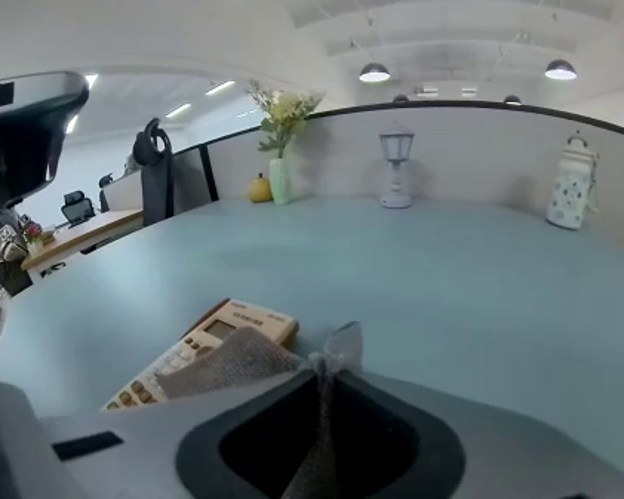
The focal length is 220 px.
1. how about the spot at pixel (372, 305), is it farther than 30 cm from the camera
no
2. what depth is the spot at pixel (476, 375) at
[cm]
Maybe 11.0 cm.
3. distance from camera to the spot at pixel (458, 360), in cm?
Approximately 12.4 cm.
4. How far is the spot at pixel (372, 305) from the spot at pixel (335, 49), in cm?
Estimated: 583.5 cm.
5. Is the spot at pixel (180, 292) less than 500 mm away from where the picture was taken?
yes
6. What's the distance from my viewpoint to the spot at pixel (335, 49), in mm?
Maybe 3965 mm.
